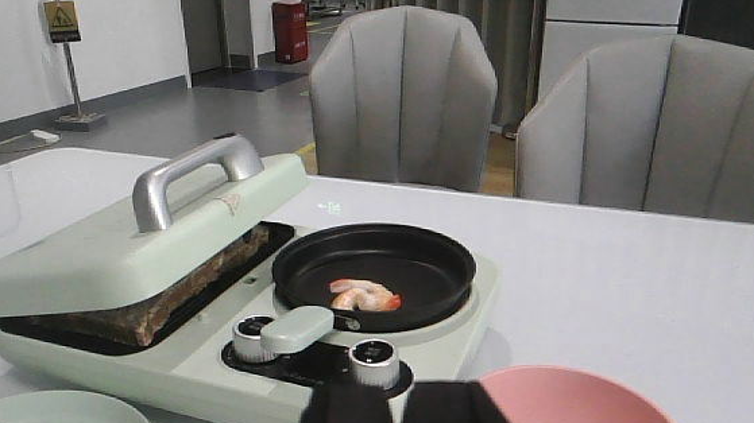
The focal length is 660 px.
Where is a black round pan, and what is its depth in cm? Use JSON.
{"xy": [417, 262], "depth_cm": 58.8}
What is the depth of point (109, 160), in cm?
106.0
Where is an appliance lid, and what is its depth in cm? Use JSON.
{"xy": [99, 264], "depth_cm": 42.5}
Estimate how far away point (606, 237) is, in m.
0.785
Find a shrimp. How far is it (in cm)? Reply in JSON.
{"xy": [356, 294], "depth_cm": 50.7}
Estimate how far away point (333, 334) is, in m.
0.472
